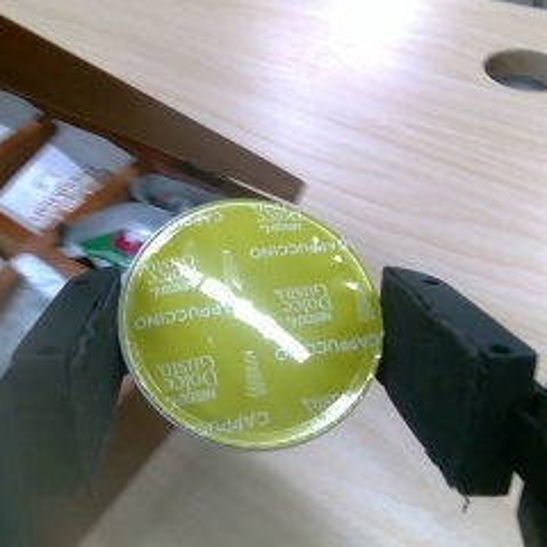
The span of the glazed lid seen at (251,327) from edge to edge is 0.044 m.
The picture puts the glazed lid seen at (251,327) at a depth of 0.084 m.
